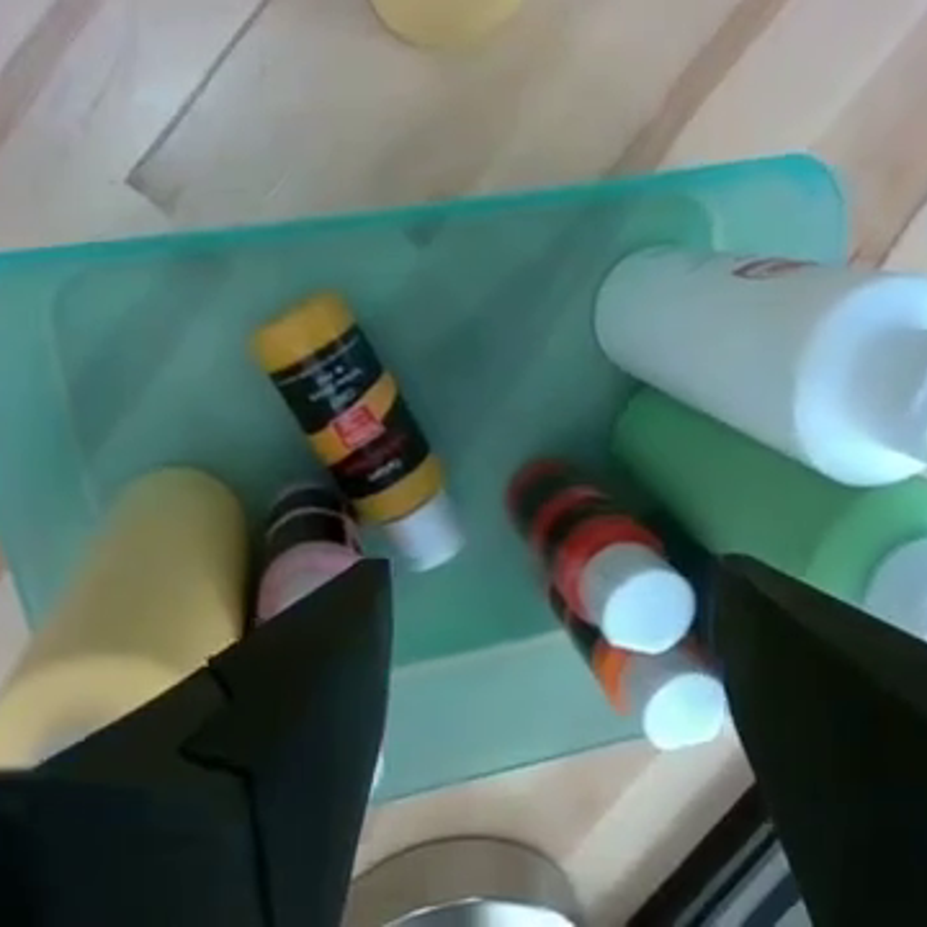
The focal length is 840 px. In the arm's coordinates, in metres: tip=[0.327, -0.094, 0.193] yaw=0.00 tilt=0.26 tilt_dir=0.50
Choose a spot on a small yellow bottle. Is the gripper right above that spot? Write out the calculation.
Small yellow bottle: at (359, 423)
Where the gripper would land: (403, 389)
Offset right in the image ≈ -0.016 m
Offset up in the image ≈ -0.009 m
Image right, in the arm's axes = (cos(yaw), sin(yaw)) = (cos(0.00), sin(0.00)) = (1.000, 0.000)
Image up, in the arm's axes = (-sin(yaw), cos(yaw)) = (0.000, 1.000)
Move = offset right · image right + offset up · image up = -0.016 · (1.000, 0.000) + (-0.009) · (0.000, 1.000) = (-0.016, -0.009) m
Target = tip + move = (0.327, -0.094) + (-0.016, -0.009) = (0.311, -0.103) m
Length of the move = √((-0.016)² + (-0.009)²) = 0.018 m
Lined up (within 0.02 m)? 0.018 < 0.02, so yes
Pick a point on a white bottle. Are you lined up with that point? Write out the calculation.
White bottle: at (804, 361)
Where the gripper would land: (403, 389)
Offset right in the image ≈ 0.072 m
Offset up in the image ≈ 0.021 m
Image right, in the arm's axes = (cos(yaw), sin(yaw)) = (cos(0.00), sin(0.00)) = (1.000, 0.000)
Image up, in the arm's axes = (-sin(yaw), cos(yaw)) = (0.000, 1.000)
Move = offset right · image right + offset up · image up = 0.072 · (1.000, 0.000) + 0.021 · (0.000, 1.000) = (0.072, 0.021) m
Target = tip + move = (0.327, -0.094) + (0.072, 0.021) = (0.399, -0.073) m
Length of the move = √(0.072² + 0.021²) = 0.075 m
Lined up (within 0.02 m)? 0.075 ≥ 0.02, so no
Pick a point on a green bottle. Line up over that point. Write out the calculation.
Green bottle: at (835, 526)
Where the gripper would land: (403, 389)
Offset right in the image ≈ 0.089 m
Offset up in the image ≈ -0.019 m
Image right, in the arm's axes = (cos(yaw), sin(yaw)) = (cos(0.00), sin(0.00)) = (1.000, 0.000)
Image up, in the arm's axes = (-sin(yaw), cos(yaw)) = (0.000, 1.000)
Move = offset right · image right + offset up · image up = 0.089 · (1.000, 0.000) + (-0.019) · (0.000, 1.000) = (0.089, -0.019) m
Target = tip + move = (0.327, -0.094) + (0.089, -0.019) = (0.416, -0.113) m
Length of the move = √(0.089² + (-0.019)²) = 0.091 m
Lined up to begin with (within 0.02 m)? 0.091 ≥ 0.02, so no
